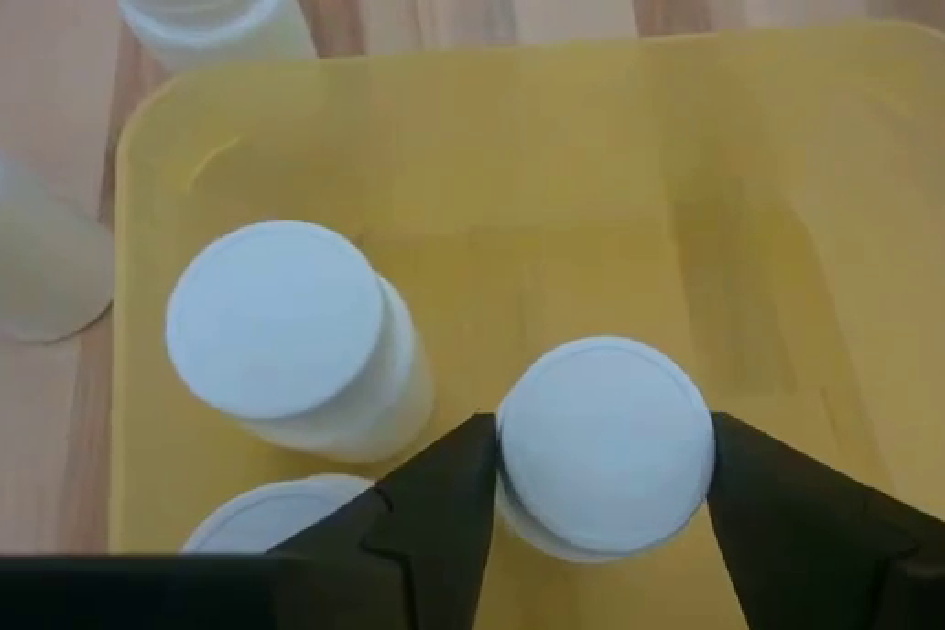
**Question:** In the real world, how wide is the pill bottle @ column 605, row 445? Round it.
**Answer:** Around 4 cm across.

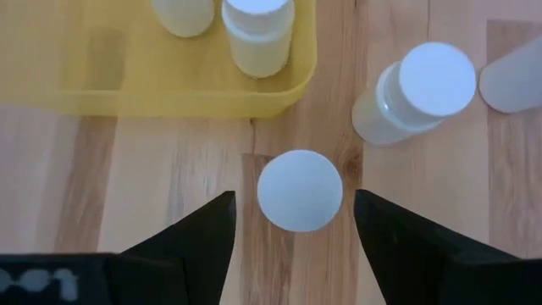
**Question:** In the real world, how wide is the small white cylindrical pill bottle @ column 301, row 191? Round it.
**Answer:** Around 4 cm across.

